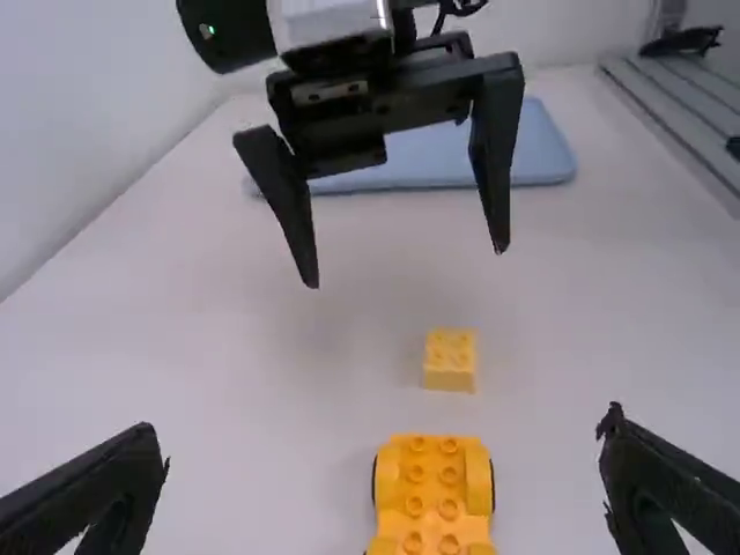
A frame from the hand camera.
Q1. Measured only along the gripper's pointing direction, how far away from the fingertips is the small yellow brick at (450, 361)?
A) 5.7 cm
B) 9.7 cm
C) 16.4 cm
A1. C) 16.4 cm

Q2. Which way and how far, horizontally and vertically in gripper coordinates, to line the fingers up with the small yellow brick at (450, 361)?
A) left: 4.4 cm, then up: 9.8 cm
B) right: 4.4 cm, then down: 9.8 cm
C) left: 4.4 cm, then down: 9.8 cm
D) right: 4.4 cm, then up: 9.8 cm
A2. B) right: 4.4 cm, then down: 9.8 cm

